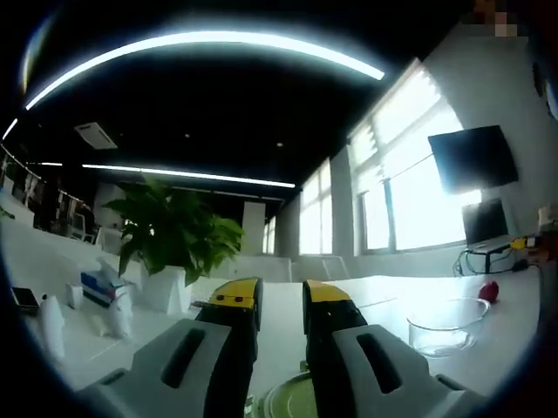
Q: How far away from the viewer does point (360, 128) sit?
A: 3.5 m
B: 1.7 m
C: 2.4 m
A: C
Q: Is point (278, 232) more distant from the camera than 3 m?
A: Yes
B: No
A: A
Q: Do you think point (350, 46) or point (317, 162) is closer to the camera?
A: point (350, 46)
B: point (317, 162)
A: A
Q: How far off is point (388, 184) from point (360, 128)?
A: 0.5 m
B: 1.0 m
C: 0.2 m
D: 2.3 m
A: B
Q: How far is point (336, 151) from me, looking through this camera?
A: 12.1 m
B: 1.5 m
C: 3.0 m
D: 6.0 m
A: C
